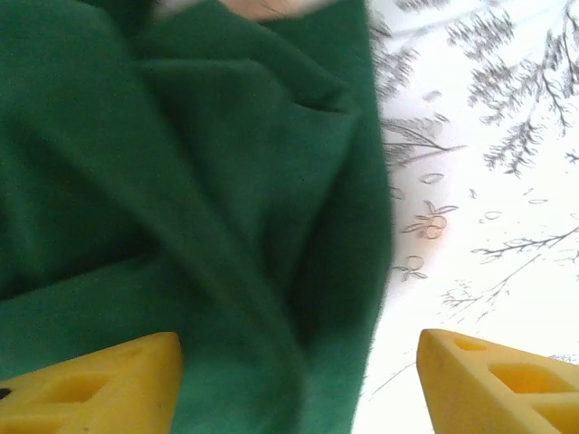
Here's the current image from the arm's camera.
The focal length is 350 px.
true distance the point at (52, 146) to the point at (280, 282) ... 7.2 centimeters
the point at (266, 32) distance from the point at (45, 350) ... 11.2 centimeters
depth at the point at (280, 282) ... 10.6 centimeters
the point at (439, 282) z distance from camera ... 12.5 centimeters
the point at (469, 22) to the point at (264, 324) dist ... 11.3 centimeters
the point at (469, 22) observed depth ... 11.1 centimeters
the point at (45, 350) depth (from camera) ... 9.6 centimeters
